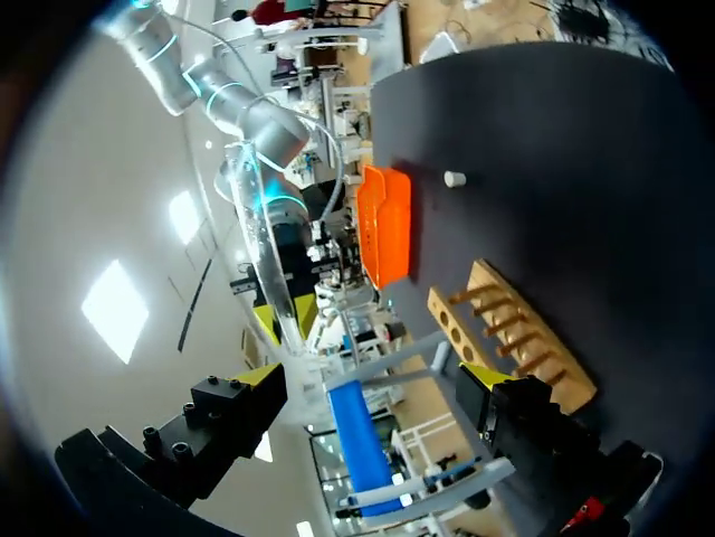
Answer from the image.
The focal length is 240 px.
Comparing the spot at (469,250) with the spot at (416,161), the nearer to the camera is the spot at (469,250).
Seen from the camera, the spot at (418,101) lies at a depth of 0.34 m.
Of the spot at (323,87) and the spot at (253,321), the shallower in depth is the spot at (323,87).
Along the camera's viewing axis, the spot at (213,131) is 3.21 m out.
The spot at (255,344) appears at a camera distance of 4.26 m.
